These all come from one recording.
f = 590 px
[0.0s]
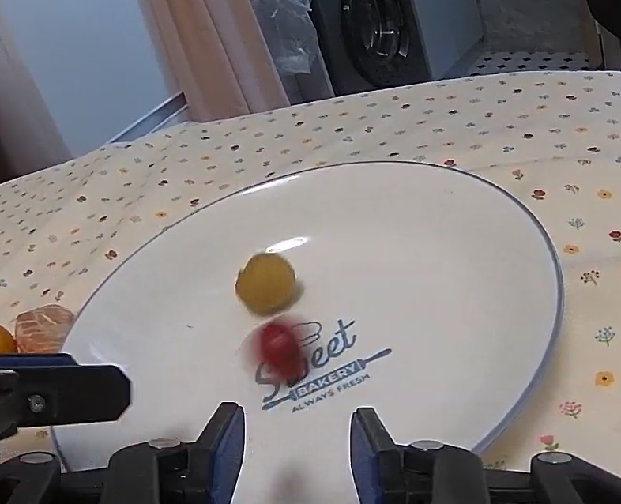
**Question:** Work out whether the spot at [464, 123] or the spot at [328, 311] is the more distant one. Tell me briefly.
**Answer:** The spot at [464, 123], by depth.

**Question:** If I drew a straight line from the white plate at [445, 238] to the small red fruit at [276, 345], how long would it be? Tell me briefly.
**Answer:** That's roughly 88 mm.

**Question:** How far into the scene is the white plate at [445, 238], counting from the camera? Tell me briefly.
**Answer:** About 255 mm from the camera.

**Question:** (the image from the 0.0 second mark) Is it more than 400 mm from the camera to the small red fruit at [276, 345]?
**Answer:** No

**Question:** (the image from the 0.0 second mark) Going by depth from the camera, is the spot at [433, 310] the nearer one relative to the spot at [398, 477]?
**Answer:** No

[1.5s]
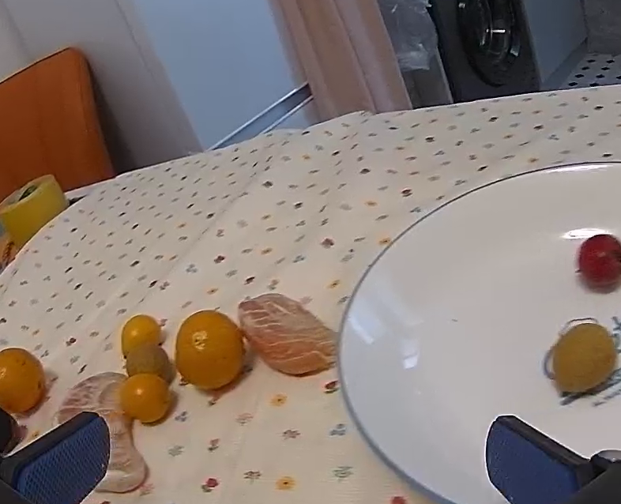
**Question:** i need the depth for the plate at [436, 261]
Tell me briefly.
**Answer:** It's roughly 280 mm from the lens.

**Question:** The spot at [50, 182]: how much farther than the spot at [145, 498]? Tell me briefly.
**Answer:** By about 358 mm.

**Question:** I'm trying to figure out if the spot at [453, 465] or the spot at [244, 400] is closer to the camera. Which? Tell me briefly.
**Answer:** Looks like the spot at [453, 465].

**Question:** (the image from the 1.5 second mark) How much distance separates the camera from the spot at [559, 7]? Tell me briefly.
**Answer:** The camera is 2165 mm from the spot at [559, 7].

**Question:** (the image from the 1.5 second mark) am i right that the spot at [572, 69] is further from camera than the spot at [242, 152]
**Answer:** Yes

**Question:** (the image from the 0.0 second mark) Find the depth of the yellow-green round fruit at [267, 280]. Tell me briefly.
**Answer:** The yellow-green round fruit at [267, 280] sits about 263 mm away.

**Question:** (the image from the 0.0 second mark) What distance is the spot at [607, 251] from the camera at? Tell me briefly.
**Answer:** That's 244 mm.

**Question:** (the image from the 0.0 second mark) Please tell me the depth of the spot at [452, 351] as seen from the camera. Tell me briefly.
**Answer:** 216 mm.

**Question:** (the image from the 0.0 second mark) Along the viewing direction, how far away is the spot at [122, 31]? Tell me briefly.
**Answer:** 1122 mm or so.

